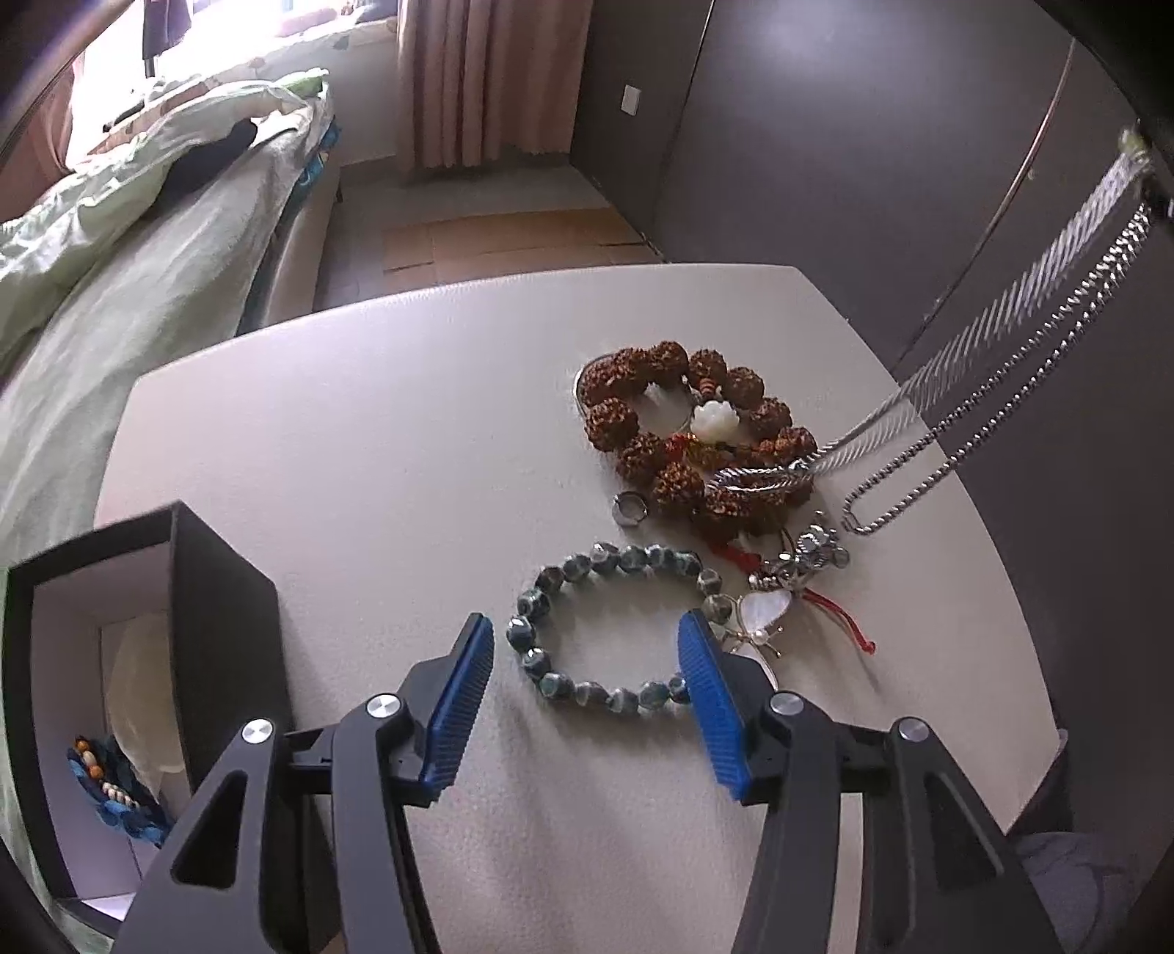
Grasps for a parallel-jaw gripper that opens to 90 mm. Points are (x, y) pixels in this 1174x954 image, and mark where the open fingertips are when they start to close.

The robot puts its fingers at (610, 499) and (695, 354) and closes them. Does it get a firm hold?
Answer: Yes

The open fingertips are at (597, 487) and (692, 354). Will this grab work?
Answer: Yes

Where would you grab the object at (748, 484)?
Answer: [[668, 415], [821, 499]]

